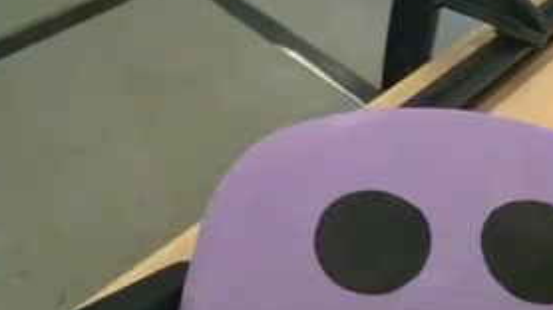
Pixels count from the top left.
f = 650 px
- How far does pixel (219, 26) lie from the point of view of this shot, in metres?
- 1.862 m, roughly.
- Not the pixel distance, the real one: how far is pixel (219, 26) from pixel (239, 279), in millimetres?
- ~1817 mm
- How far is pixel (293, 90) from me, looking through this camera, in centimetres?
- About 166.6 cm.
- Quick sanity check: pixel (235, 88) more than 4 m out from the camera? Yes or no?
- No.
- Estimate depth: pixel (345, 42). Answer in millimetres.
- I'd estimate 1798 mm.
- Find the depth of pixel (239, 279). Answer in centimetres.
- 9.0 cm, roughly.
